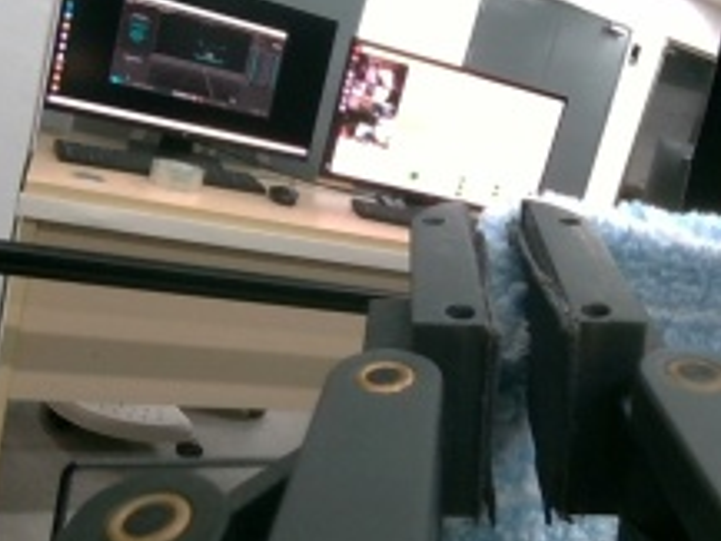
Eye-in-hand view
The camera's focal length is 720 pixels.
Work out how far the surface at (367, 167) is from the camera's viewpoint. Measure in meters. 1.856 m
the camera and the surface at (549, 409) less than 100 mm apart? Yes
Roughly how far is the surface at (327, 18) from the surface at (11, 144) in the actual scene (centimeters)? 84.0 cm
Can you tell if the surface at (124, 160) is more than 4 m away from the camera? No
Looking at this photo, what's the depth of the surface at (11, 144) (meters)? 1.211 m
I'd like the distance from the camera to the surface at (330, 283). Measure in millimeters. 1183 mm
